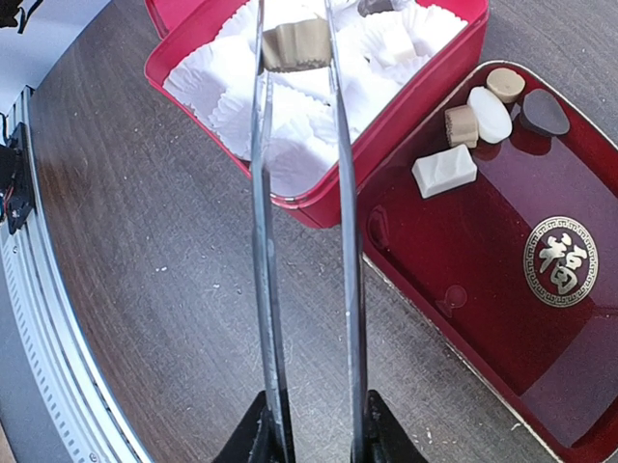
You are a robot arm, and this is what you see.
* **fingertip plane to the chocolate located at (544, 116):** 11 centimeters.
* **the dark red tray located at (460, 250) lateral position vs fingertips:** Right: 8 centimeters.
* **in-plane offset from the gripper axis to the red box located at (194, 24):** Left: 10 centimeters; up: 15 centimeters.
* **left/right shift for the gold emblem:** Right: 15 centimeters.
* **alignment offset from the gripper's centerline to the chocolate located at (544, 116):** Right: 14 centimeters; up: 9 centimeters.
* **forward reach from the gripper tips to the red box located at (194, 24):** 20 centimeters.
